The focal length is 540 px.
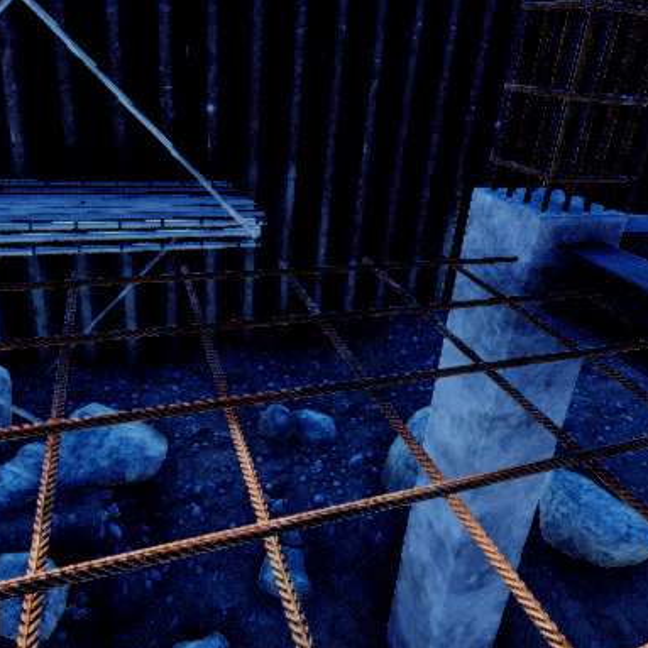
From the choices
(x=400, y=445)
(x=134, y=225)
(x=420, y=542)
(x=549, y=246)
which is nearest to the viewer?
(x=549, y=246)

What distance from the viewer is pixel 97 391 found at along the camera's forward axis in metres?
6.72

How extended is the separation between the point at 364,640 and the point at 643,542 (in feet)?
9.27

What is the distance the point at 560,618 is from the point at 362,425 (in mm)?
2765

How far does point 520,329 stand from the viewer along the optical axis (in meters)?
3.03

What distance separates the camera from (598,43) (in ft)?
24.1

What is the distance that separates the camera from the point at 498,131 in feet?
24.4

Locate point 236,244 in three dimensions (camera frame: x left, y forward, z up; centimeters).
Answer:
(84, 519, 78)

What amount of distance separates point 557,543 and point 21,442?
5.74m

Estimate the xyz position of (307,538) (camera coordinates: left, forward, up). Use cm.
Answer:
(16, 552, -209)

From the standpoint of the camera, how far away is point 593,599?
18.3 ft

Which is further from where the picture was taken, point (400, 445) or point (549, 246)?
point (400, 445)

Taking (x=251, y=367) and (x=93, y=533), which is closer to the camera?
(x=93, y=533)

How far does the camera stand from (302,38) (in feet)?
19.7

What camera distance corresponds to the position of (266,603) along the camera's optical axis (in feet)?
17.0

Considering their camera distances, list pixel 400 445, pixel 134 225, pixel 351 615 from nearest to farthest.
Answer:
pixel 134 225
pixel 351 615
pixel 400 445

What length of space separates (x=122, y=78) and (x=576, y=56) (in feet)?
20.3

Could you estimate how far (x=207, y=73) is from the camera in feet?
19.2

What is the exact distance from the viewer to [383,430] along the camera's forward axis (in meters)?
6.72

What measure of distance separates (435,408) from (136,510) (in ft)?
10.4

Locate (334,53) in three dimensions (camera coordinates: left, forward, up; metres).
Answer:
(-0.13, 6.21, 3.24)

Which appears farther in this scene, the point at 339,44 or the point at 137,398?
the point at 137,398

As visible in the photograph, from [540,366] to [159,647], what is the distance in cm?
403
